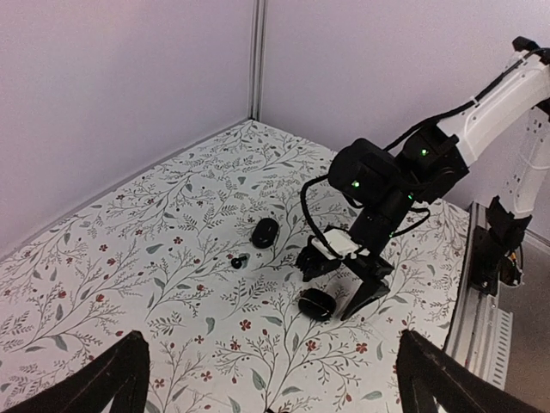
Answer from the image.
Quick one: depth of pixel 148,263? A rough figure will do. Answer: ~0.45 m
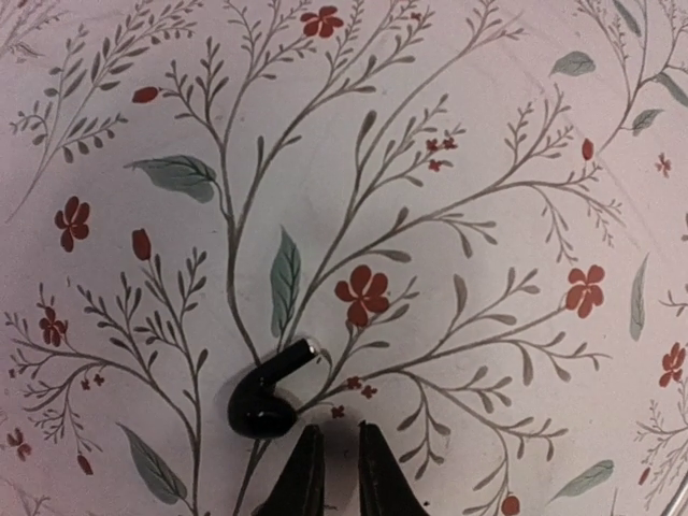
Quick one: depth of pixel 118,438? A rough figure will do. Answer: ~0.09 m
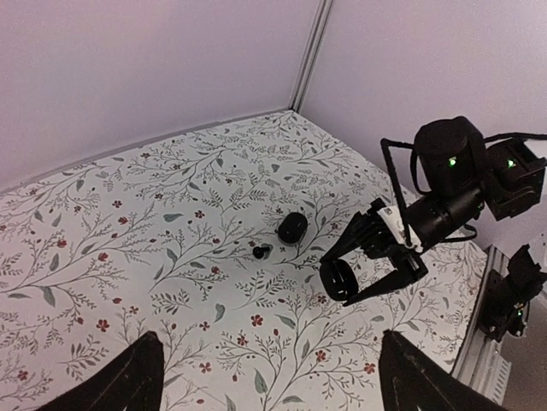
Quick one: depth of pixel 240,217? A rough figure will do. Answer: ~0.49 m
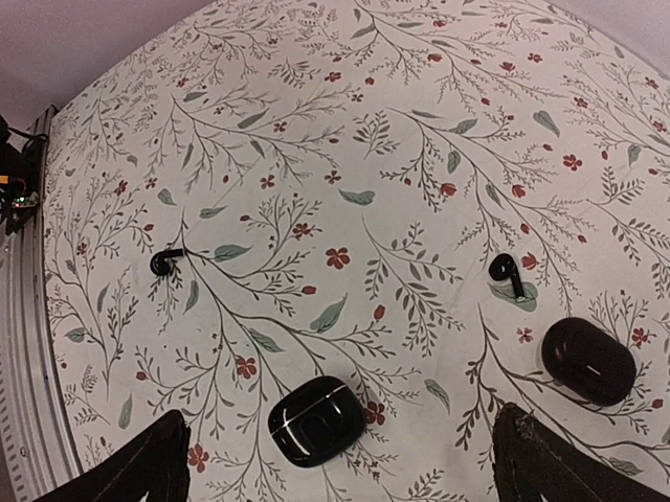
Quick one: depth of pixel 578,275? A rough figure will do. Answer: ~0.20 m
